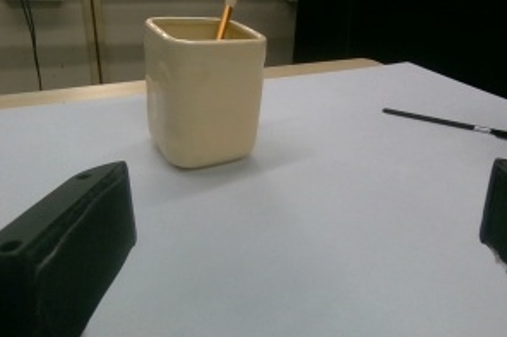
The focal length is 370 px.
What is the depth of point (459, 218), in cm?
30.0
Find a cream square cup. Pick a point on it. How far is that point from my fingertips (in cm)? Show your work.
Where the fingertips would meet: at (303, 175), depth ~ 11.4 cm
Cream square cup: at (202, 70), depth ~ 26.8 cm
Forward = object depth - fingertip depth = 26.8 - 11.4 = 15.4 cm
Right of the fingertips ~ -5.9 cm
Down from the fingertips ~ -6.5 cm
Distance = sqrt(forward**2 + right**2 + down**2) = sqrt(15.4**2 + (-5.9)**2 + (-6.5)**2) = 17.7 cm
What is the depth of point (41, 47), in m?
1.260
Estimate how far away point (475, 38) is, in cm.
105.3
